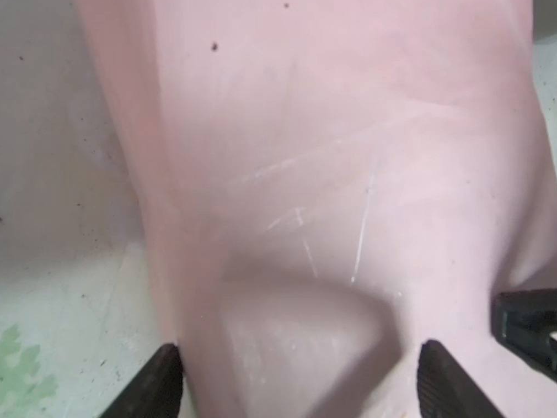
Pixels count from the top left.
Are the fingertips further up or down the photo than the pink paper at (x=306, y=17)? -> The fingertips are further down in the photo.
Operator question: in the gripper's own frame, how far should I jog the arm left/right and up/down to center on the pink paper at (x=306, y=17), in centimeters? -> It's 0.2 cm to the right and 7.6 cm up in the gripper's frame.
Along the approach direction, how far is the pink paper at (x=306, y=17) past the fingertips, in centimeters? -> That'd be 2.3 cm.
